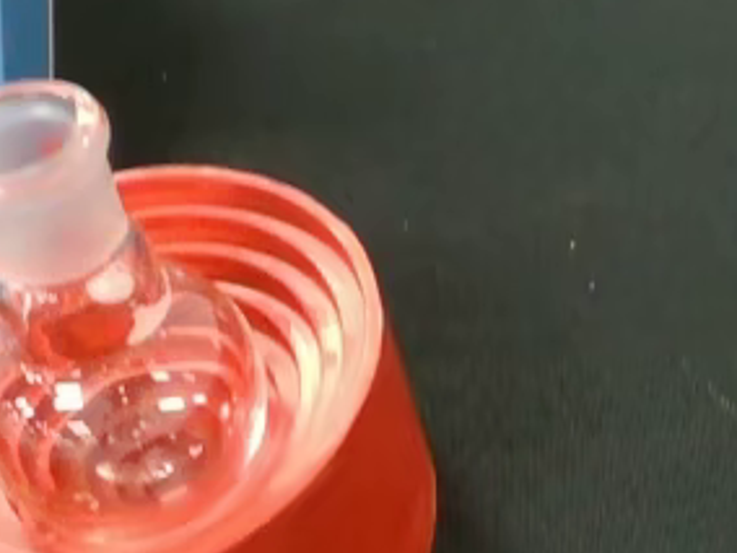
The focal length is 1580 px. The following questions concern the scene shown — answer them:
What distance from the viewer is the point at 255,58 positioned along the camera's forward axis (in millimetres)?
393

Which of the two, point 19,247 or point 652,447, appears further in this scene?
point 652,447

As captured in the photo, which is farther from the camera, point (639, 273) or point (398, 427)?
point (639, 273)

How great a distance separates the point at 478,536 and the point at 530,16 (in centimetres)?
14.9

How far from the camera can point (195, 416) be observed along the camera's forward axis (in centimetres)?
26.0

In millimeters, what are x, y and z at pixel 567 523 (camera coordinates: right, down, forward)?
(35, 44, 281)

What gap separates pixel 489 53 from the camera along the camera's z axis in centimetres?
37.6

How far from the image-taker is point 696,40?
14.33 inches

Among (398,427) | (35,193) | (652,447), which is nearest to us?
(35,193)

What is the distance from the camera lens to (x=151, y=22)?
1.353 feet

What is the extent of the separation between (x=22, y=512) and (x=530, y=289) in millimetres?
112

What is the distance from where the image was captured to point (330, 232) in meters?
0.273

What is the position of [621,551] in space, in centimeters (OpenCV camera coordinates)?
(4.4, 4.8, 27.5)

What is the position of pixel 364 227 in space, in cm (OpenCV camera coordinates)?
(-0.1, -1.1, 34.4)

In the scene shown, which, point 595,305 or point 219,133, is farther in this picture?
point 219,133

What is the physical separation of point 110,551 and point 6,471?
0.021 m

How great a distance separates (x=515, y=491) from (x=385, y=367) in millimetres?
48

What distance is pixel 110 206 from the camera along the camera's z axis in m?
0.237

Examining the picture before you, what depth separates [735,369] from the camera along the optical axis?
296 mm

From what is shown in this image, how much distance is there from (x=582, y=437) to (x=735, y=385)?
3.1cm

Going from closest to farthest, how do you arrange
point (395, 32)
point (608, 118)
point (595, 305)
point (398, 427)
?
point (398, 427)
point (595, 305)
point (608, 118)
point (395, 32)

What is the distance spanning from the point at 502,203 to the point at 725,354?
65 millimetres

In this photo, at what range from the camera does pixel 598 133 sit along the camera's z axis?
1.147 feet
